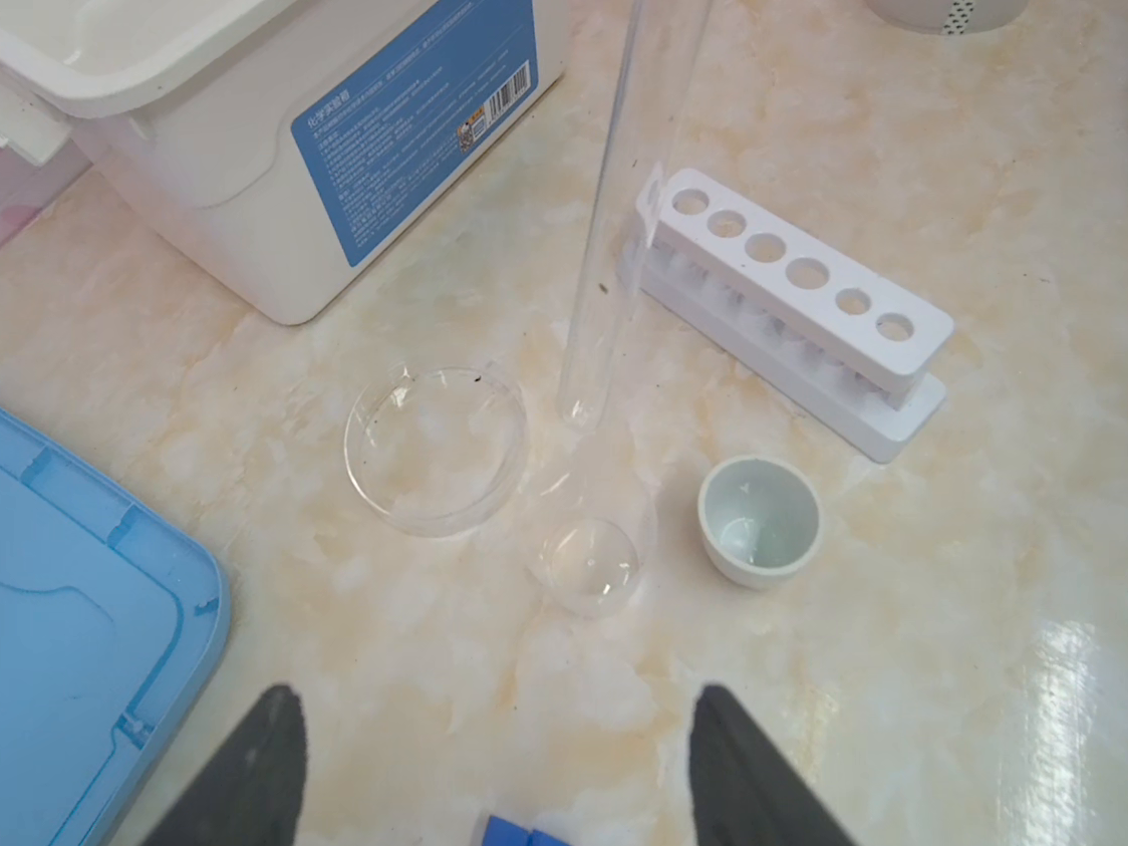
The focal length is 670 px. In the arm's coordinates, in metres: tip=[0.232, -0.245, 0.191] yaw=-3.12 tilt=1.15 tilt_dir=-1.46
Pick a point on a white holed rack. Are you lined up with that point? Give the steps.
White holed rack: pixel (832, 332)
Going straight down, the gripper lands at: (579, 837)
Error right in the image ~ 0.122 m
Error up in the image ~ 0.153 m
Image right, in the arm's axes = (cos(yaw), sin(yaw)) = (cos(-3.12), sin(-3.12)) = (-1.000, -0.022)
Image up, in the arm's axes = (-sin(yaw), cos(yaw)) = (0.022, -1.000)
Move = error right * image right + error up * image up = 0.122 * (-1.000, -0.022) + 0.153 * (0.022, -1.000) = (-0.119, -0.156) m
New position = tip + move = (0.232, -0.245) + (-0.119, -0.156) = (0.113, -0.401) m
Distance to move = sqrt((-0.119)**2 + (-0.156)**2) = 0.196 m
Lined up (within 0.02 m)? 0.196 >= 0.02, so no
